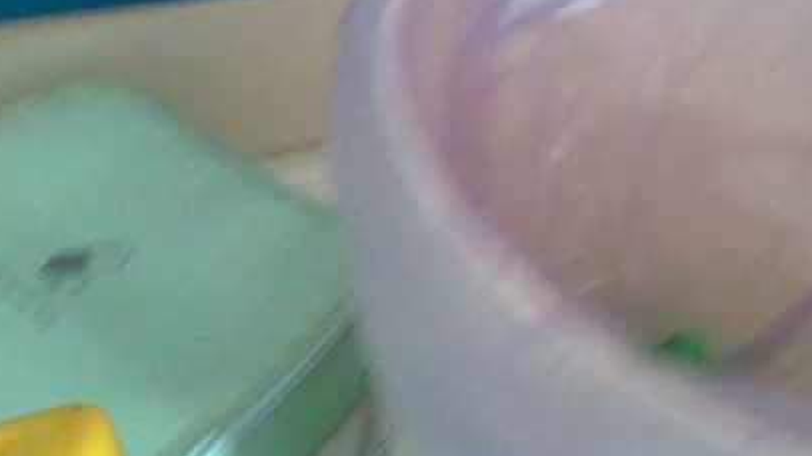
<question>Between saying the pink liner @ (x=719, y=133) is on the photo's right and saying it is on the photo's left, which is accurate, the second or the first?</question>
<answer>the first</answer>
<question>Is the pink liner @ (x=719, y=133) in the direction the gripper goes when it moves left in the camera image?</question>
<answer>no</answer>
